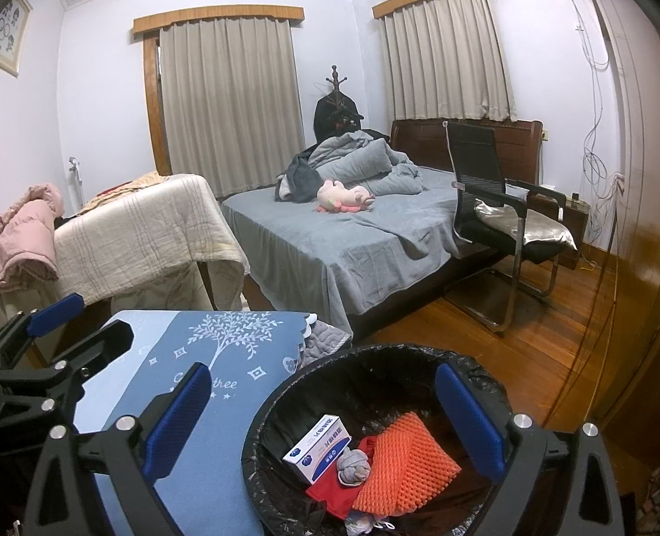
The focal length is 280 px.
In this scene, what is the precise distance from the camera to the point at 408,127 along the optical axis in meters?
2.807

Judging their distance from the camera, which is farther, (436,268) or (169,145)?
(169,145)

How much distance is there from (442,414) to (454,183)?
3.619ft

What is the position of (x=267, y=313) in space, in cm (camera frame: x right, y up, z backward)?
(-13.6, -9.7, -59.2)

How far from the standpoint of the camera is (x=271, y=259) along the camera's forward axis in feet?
4.834

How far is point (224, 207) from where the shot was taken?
87.62 inches

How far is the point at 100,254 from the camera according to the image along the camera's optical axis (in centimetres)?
65.8

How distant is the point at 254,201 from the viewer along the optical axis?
6.600 feet

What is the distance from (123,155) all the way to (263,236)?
6.251 ft

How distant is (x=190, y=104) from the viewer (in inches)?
84.54

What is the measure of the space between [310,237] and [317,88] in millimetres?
2637

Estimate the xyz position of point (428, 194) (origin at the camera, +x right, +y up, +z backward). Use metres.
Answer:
(0.617, 0.468, -1.646)

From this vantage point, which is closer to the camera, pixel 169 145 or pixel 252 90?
pixel 169 145

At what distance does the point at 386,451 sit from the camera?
1.106 ft

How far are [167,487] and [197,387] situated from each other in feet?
1.037

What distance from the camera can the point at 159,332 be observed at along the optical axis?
552 mm

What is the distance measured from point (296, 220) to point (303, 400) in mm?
1069

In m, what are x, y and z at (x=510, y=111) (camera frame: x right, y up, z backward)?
(1.564, 1.380, -1.768)

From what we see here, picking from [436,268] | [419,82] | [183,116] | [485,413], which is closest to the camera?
[485,413]

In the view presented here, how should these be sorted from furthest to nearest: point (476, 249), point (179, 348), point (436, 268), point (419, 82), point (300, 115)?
point (300, 115), point (419, 82), point (476, 249), point (436, 268), point (179, 348)

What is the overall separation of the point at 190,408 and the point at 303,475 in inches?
12.53

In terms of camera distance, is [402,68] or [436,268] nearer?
[436,268]

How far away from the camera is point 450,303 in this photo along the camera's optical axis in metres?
1.391
